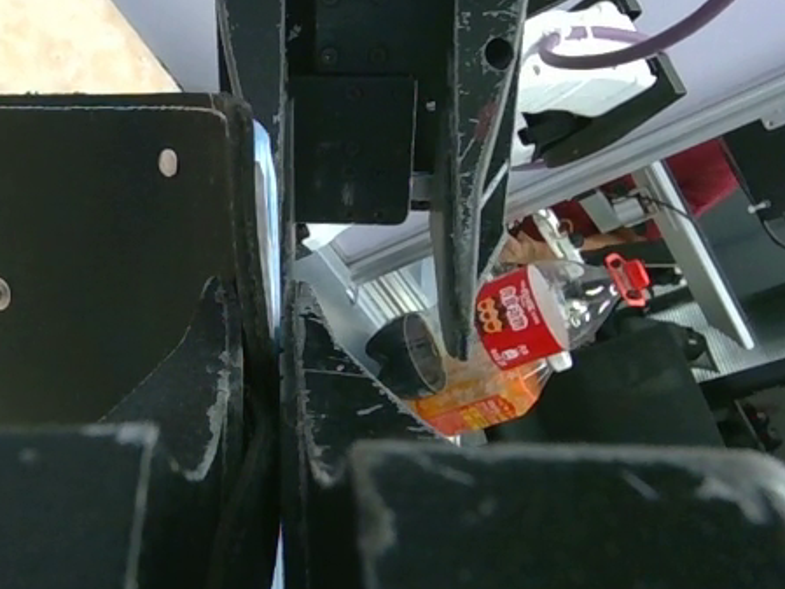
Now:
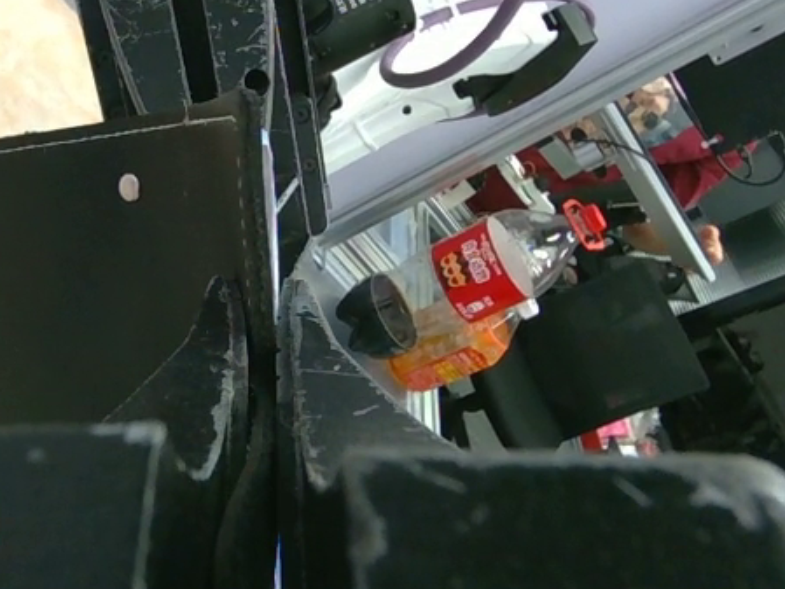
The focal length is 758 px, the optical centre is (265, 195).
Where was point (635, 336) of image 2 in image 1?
[652, 401]
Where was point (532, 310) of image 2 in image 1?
[565, 362]
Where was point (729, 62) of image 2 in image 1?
[781, 128]
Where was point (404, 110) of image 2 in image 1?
hidden
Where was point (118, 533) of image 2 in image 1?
on the gripper
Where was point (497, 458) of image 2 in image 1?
on the gripper
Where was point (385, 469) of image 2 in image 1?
on the gripper
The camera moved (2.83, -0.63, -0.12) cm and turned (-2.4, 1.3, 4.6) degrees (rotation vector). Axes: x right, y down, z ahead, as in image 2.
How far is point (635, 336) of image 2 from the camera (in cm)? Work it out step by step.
In image 1: (652, 401)
Lens distortion: small
Corrected for the turn = (652, 401) rotated by (2.4, -1.3, -4.6) degrees = (641, 335)
Disparity in x = 641 - 635 = 6 px, too small to triangulate
Depth: about 274.9 cm
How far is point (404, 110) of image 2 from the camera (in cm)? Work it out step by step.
In image 1: hidden, so can't triangulate
Depth: about 57.0 cm
